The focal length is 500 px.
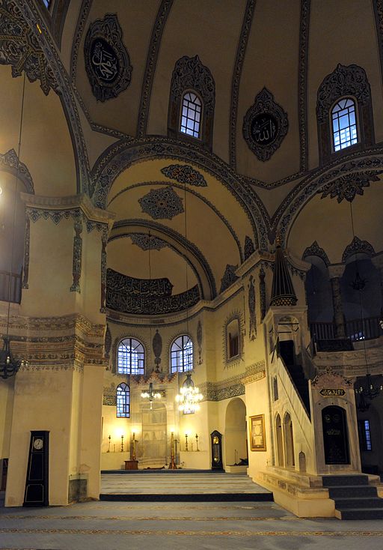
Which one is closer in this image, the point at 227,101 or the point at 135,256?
the point at 227,101

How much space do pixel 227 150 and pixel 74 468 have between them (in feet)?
32.5

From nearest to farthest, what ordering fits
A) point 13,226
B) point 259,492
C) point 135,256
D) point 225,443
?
point 259,492
point 13,226
point 225,443
point 135,256

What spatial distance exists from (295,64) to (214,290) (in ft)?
26.7

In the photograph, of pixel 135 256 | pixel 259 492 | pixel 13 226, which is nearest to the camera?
pixel 259 492

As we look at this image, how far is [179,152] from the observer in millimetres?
14461

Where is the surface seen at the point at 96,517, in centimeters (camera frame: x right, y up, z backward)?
(-161, -413, -857)

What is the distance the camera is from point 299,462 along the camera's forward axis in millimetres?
10156

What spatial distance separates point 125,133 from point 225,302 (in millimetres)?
7100

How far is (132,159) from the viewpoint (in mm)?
13703

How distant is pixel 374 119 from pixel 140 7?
23.0ft

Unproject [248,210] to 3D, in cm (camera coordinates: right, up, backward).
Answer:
(173, 196, -1522)

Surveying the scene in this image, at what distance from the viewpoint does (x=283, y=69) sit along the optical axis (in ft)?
48.6

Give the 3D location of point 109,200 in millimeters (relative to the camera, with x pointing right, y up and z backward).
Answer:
(-2306, 2096, -14141)

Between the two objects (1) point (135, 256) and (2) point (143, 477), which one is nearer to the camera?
(2) point (143, 477)

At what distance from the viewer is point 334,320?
1619cm

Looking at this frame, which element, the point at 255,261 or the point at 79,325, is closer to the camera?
the point at 79,325

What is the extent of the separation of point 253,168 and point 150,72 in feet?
13.8

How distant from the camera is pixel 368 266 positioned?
695 inches

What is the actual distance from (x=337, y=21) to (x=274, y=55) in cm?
189

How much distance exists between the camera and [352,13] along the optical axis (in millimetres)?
13453

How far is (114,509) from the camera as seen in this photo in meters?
9.58

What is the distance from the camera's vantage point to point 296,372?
1221 cm
